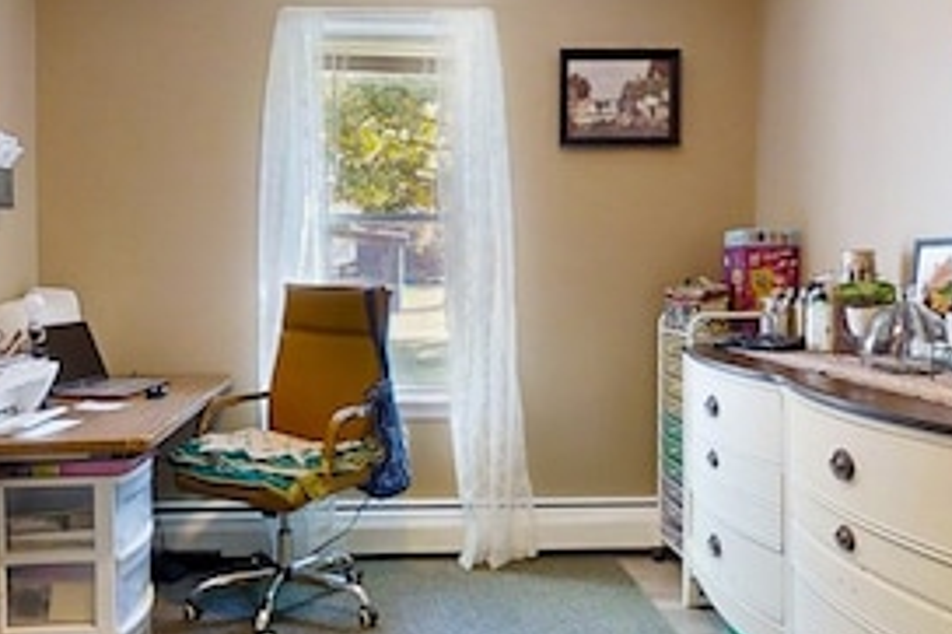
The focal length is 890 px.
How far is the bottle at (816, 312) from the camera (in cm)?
261.3
